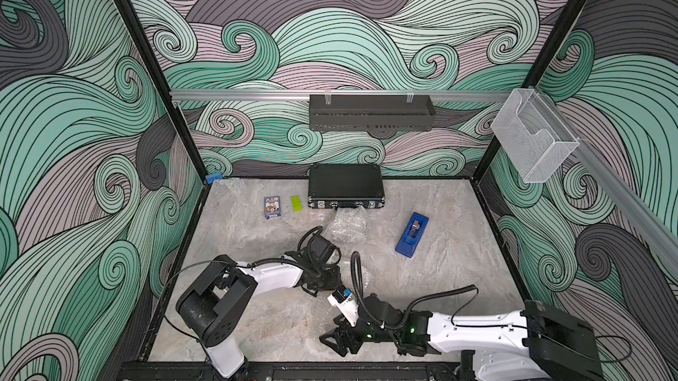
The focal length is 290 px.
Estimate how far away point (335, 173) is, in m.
1.206
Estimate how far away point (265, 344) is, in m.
0.813
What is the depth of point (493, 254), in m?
0.998
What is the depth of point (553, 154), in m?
0.767
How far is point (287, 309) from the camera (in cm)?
87.9
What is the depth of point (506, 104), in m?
0.929
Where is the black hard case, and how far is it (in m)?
(336, 185), 1.146 m
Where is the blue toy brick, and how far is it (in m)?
(210, 178), 1.246 m
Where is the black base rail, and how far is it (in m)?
(140, 380), 0.764 m
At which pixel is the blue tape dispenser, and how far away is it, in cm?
(415, 229), 99.8 cm
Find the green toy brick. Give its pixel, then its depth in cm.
(296, 202), 113.9 cm
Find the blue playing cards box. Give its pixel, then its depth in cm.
(272, 204), 112.0 cm
